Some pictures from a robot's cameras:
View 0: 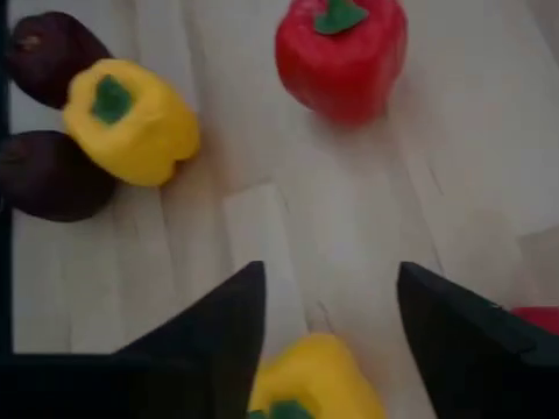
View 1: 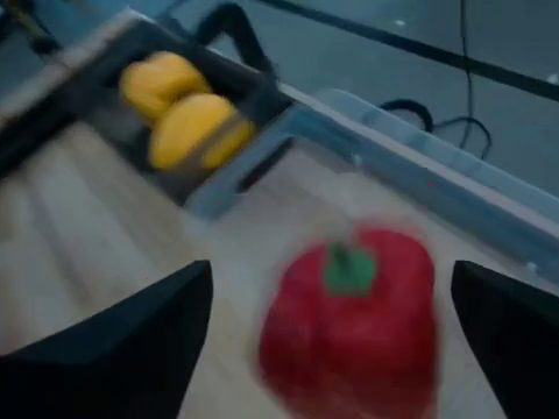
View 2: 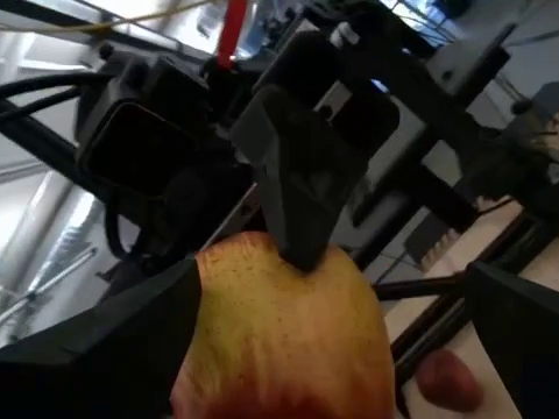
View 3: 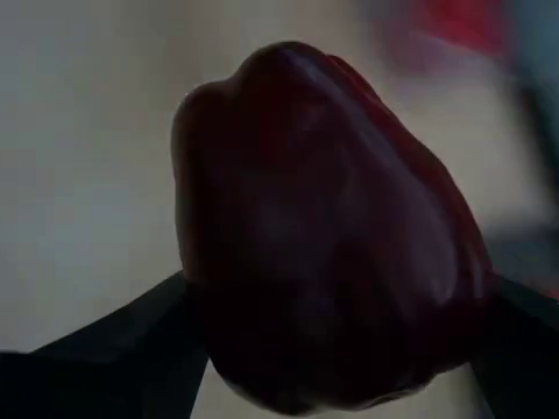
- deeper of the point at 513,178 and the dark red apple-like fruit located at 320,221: the point at 513,178
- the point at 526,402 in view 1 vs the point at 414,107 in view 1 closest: the point at 526,402 in view 1
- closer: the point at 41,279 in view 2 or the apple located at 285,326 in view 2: the apple located at 285,326 in view 2
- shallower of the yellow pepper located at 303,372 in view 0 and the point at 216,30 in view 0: the yellow pepper located at 303,372 in view 0
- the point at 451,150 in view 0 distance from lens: 9.6 inches
